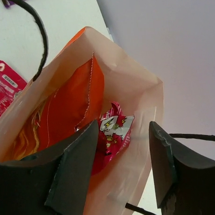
jaw tips to the pink-red wrapper located at (1, 90) forward along the approach axis: 5.7 in
lateral correction for the pink-red wrapper located at (1, 90): Left
